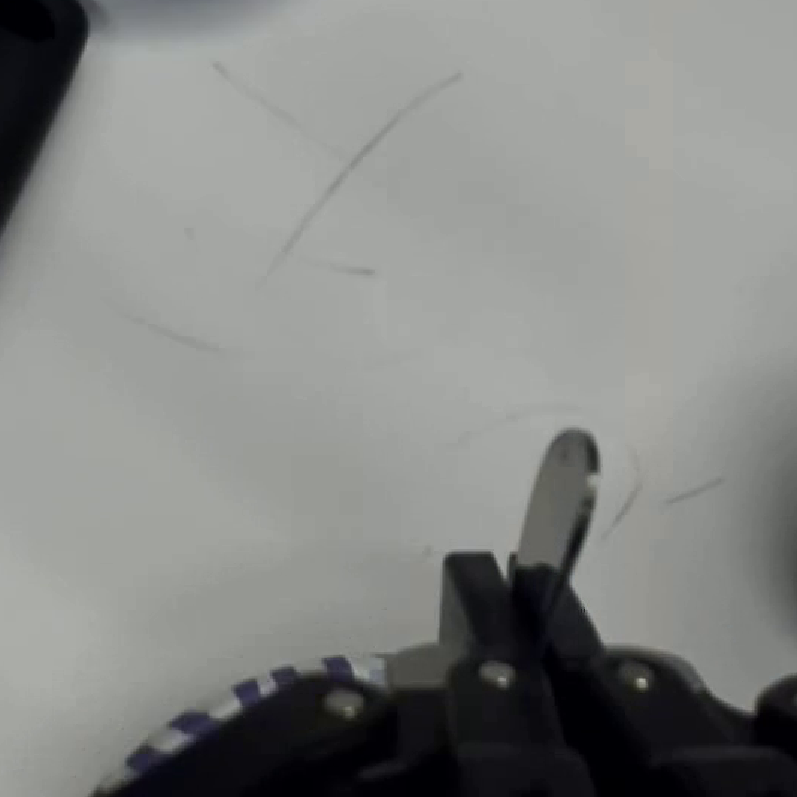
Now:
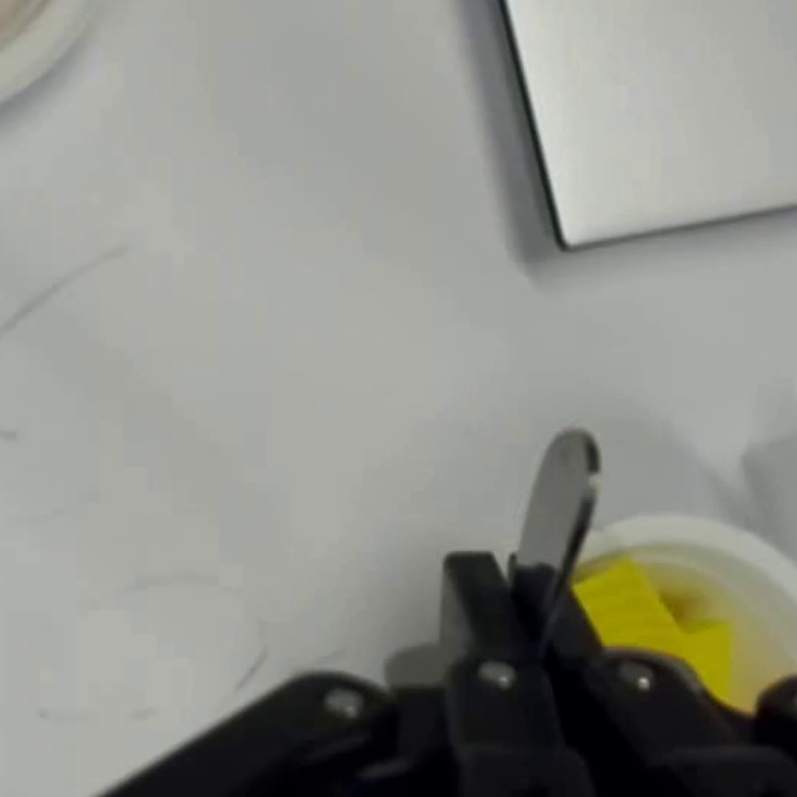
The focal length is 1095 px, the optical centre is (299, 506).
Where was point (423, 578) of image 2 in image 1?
[794, 402]
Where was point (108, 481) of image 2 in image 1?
[463, 316]
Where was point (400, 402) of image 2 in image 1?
[751, 215]
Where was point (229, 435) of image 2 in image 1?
[578, 261]
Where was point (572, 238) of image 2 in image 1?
out of view
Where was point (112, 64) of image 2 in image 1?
out of view
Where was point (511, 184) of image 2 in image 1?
out of view
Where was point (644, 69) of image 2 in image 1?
out of view
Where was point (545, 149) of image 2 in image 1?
out of view
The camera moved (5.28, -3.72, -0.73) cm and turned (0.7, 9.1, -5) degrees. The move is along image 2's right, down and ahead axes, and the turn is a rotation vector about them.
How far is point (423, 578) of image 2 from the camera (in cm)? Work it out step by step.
Same point in image 1: (794, 402)
Lens distortion: small
With the camera's turn undone = (794, 402) rotated by (-0.7, -9.1, 5) degrees = (603, 455)
Shift in x = 603 - 423 = 180 px
Pixels from centre = 603 - 299 = 304 px
Depth = (focal length · move right - pixels from centre · move ahead) / shift = (1095 · 5.28 - 304 · (-0.73)) / 180 = (5781.6 - (-221.92)) / 180 = 6003.52 / 180 = 33.4 cm
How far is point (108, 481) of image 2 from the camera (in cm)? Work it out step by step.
Same point in image 1: (463, 316)
Lens distortion: small
With the camera's turn undone = (463, 316) rotated by (-0.7, -9.1, 5) degrees = (303, 339)
Shift in x = 303 - 108 = 195 px
Pixels from centre = 303 - 299 = 4 px
Depth = (focal length · move right - pixels from centre · move ahead) / shift = (1095 · 5.28 - 4 · (-0.73)) / 195 = (5781.6 - (-2.92)) / 195 = 5784.52 / 195 = 29.7 cm
